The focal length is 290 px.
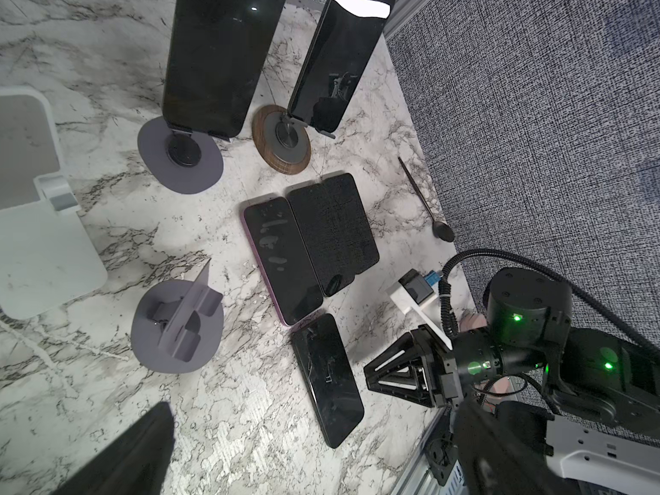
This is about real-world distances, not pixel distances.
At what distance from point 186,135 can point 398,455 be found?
0.503 m

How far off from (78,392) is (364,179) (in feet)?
1.490

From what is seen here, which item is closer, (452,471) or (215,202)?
(215,202)

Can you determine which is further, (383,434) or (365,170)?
(365,170)

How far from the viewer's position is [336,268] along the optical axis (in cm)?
42.0

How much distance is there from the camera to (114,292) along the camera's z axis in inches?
9.54

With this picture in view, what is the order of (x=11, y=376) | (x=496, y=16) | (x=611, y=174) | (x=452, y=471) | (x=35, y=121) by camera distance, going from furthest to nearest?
(x=496, y=16)
(x=611, y=174)
(x=452, y=471)
(x=11, y=376)
(x=35, y=121)

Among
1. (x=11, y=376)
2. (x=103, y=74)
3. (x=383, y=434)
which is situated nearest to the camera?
(x=11, y=376)

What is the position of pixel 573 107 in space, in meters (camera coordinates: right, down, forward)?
(0.443, -0.241, 0.561)

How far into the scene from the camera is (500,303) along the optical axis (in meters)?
0.307

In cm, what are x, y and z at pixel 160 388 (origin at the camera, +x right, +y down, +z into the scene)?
(-15.5, 12.1, 25.1)

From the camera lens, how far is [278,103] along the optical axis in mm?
417

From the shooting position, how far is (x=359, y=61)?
0.330m

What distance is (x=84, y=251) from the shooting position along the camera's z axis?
0.749ft

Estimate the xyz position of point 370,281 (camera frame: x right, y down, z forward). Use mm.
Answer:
(66, 53, 474)

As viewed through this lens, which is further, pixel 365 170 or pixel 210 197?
pixel 365 170

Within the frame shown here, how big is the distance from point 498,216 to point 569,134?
18.7 centimetres

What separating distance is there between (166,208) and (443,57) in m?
0.674

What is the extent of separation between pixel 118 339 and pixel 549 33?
0.790 meters

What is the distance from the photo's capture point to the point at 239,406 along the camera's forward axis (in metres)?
0.296

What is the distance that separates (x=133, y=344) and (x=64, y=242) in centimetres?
9.6

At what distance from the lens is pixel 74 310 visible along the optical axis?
0.222 meters

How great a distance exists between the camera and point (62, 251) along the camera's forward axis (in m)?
0.219
